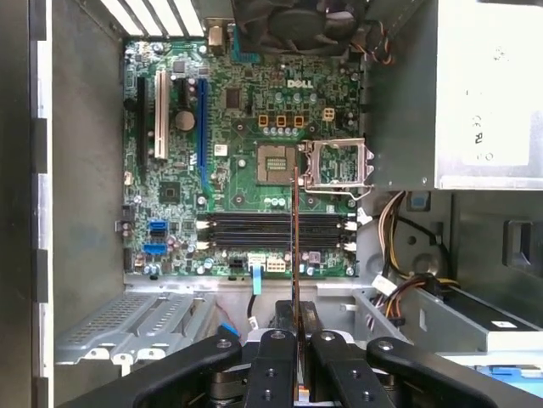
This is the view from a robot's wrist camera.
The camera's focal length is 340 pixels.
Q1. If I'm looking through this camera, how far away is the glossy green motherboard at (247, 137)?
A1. Roughly 348 millimetres from the viewpoint.

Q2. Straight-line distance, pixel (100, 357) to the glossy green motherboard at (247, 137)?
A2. Just about 232 millimetres.

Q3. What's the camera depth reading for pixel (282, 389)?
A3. Around 81 millimetres.

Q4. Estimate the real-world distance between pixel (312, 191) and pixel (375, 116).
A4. Best guess: 96 millimetres.

